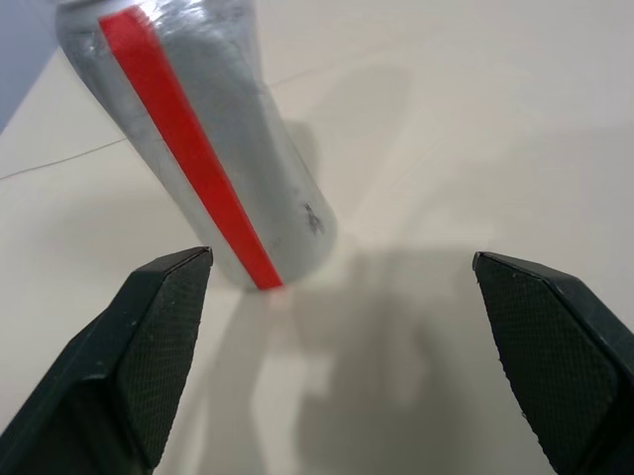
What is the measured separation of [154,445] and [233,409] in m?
0.063

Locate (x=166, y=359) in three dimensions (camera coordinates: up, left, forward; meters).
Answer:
(-0.022, 0.027, 0.073)

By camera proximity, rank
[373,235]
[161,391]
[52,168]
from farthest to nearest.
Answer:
[52,168] > [373,235] > [161,391]

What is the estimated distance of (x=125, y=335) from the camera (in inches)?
2.46

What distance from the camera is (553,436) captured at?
0.070 meters

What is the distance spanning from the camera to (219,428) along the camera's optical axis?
0.125 m

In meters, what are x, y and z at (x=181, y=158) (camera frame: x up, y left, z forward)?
(0.022, 0.036, 0.107)

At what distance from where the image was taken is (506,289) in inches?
3.49

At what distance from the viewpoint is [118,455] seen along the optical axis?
0.062 metres

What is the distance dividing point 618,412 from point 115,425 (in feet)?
0.249

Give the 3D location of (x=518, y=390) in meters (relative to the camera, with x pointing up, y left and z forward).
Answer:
(-0.032, -0.043, 0.081)

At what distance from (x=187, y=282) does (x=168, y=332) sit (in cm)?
1.5

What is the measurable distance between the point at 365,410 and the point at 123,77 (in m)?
0.109

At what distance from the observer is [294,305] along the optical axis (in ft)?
0.491

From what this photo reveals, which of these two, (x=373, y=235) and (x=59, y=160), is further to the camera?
(x=59, y=160)

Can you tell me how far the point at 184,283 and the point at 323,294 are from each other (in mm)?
73

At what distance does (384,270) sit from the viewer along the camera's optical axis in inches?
5.88

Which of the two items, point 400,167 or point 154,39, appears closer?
point 154,39

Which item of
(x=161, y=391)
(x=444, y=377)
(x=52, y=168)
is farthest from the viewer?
(x=52, y=168)

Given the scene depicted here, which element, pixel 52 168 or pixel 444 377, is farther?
pixel 52 168

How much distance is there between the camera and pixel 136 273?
76mm

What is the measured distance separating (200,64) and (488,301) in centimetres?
9.0

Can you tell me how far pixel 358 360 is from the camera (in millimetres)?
128
